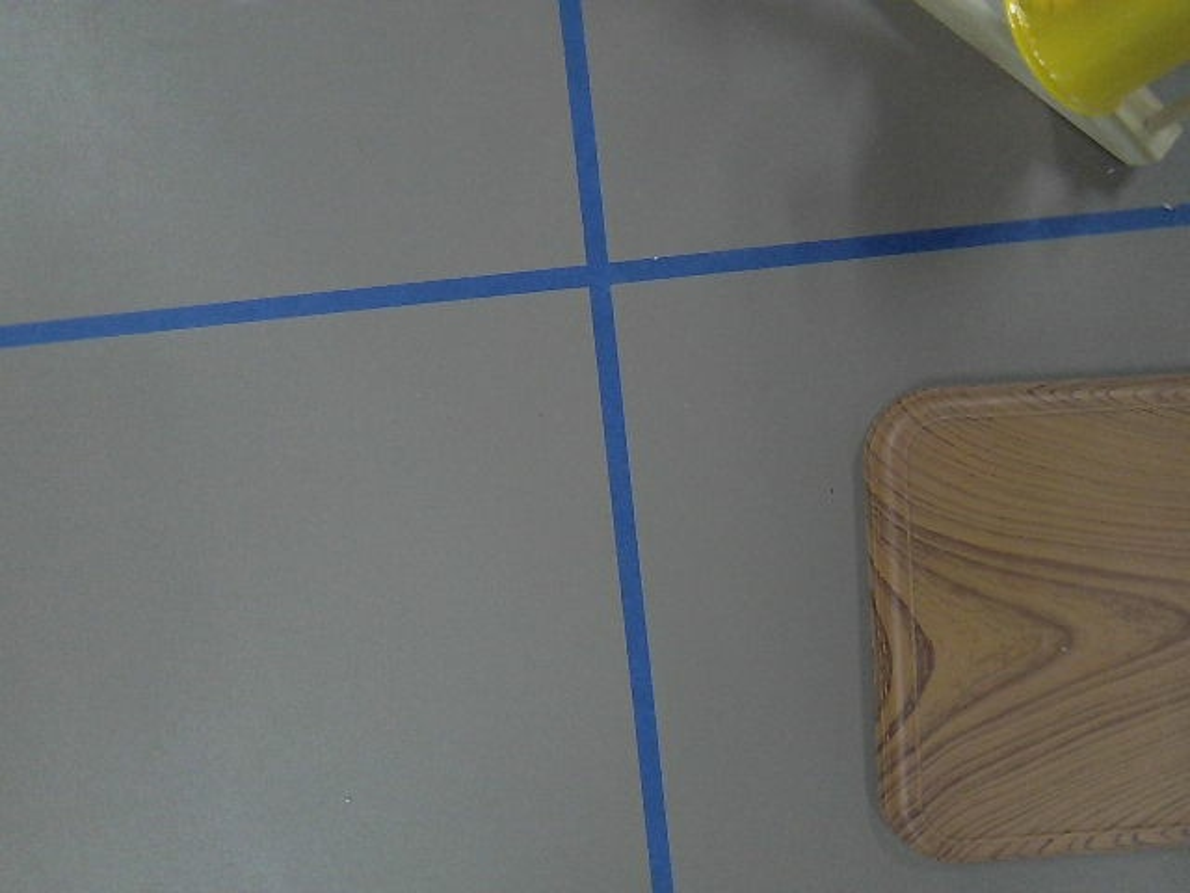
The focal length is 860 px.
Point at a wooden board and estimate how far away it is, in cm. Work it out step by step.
Location: (1042, 624)
Endpoints: (1024, 383), (1042, 854)
Apparent span = sqrt((1042 - 1024)**2 + (854 - 383)**2) = 471 px
Actual span ~ 22.0 cm
Depth = focal length * actual span / apparent span = 860 * 22.0 / 471 = 40.2 cm
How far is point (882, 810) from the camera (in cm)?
41.1
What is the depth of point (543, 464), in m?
0.409
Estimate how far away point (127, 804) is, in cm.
41.6
